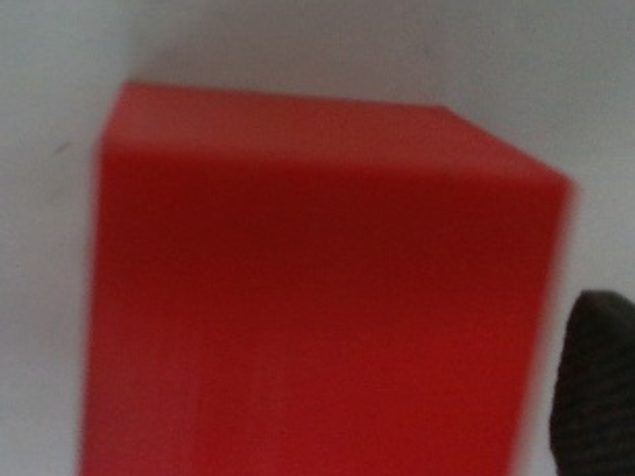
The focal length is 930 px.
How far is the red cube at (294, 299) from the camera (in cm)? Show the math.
Real span ≈ 5.9 cm
Opposite edges: (94, 287), (540, 314)
Span in the image = √((540 - 94)² + (314 - 287)²) = 447 px
Distance = focal length · real span / span in the image = 930 · 5.9 / 447 = 12.3 cm
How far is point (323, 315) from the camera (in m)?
0.119
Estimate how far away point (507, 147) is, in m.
0.135
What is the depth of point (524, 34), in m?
0.155
